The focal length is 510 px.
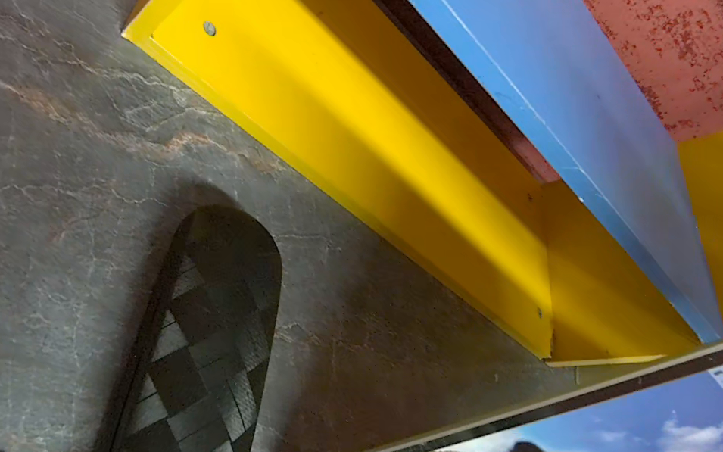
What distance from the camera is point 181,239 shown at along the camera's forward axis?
24.0 centimetres

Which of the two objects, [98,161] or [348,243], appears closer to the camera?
[98,161]

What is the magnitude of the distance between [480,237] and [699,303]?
6.29 inches

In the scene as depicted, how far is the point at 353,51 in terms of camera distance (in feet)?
1.358

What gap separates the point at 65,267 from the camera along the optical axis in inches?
8.23

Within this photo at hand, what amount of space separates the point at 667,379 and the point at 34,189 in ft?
0.823

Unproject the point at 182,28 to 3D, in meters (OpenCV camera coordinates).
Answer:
(-0.106, -0.110, 0.281)

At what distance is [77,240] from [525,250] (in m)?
0.469

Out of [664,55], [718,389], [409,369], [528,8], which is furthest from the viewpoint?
[664,55]

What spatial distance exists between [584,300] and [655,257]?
0.193 m

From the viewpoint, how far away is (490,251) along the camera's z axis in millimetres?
522

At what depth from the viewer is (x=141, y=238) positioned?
0.243 metres

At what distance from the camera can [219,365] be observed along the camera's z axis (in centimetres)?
22.0

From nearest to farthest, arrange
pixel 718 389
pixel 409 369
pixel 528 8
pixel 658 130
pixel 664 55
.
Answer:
pixel 718 389, pixel 528 8, pixel 409 369, pixel 658 130, pixel 664 55

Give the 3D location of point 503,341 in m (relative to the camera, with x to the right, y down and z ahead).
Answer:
(0.123, 0.097, 0.522)

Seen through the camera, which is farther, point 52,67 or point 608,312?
point 608,312

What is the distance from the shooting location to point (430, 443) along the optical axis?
0.767 feet

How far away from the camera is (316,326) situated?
33.2cm

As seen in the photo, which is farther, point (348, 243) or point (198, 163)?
point (348, 243)

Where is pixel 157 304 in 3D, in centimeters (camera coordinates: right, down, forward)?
(-9.3, 3.4, 22.2)

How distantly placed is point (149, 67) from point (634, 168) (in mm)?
350

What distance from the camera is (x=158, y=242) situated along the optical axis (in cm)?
25.0

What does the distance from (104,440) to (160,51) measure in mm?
190
